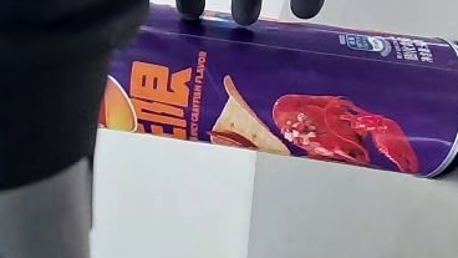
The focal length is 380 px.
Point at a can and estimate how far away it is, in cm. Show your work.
Location: (329, 94)
Endpoints: (279, 153), (299, 23)
Span in the image = sqrt((299 - 279)^2 + (153 - 23)^2) = 132 px
Real span ≈ 5.5 cm
Distance from the camera = focal length * real span / span in the image = 380 * 5.5 / 132 = 15.8 cm
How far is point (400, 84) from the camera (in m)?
0.152
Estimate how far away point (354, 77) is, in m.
0.152
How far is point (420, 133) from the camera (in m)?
0.152
